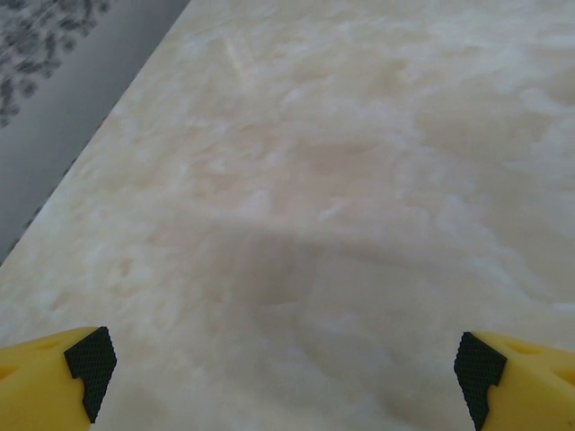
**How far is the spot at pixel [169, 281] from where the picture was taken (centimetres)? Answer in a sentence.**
In this image, the depth of the spot at pixel [169, 281] is roughly 21.2 cm.

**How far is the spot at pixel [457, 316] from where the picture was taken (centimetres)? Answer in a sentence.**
In this image, the depth of the spot at pixel [457, 316] is roughly 16.0 cm.

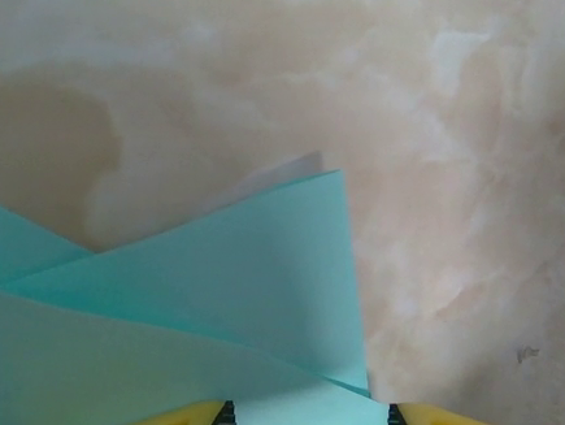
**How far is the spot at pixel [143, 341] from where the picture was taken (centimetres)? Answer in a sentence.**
In this image, the depth of the spot at pixel [143, 341] is roughly 8.1 cm.

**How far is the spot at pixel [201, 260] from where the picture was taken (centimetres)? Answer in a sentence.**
In this image, the depth of the spot at pixel [201, 260] is roughly 8.5 cm.

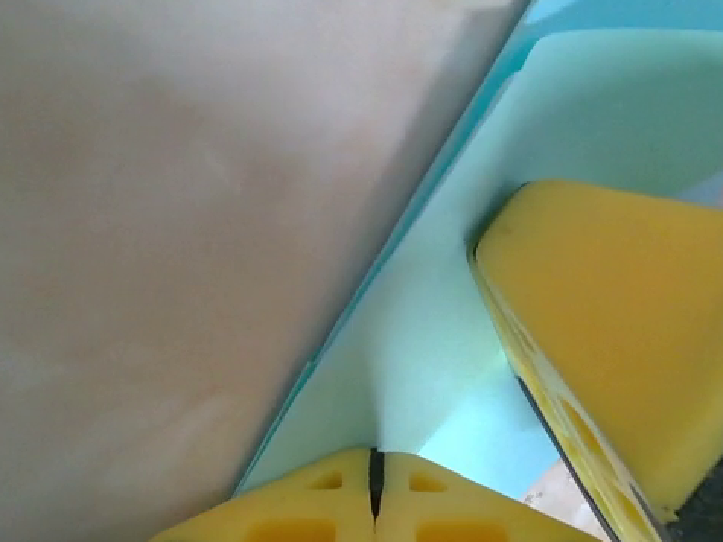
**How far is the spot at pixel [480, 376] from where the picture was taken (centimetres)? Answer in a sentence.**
In this image, the depth of the spot at pixel [480, 376] is roughly 10.4 cm.

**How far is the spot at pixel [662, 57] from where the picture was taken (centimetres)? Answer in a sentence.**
In this image, the depth of the spot at pixel [662, 57] is roughly 9.8 cm.

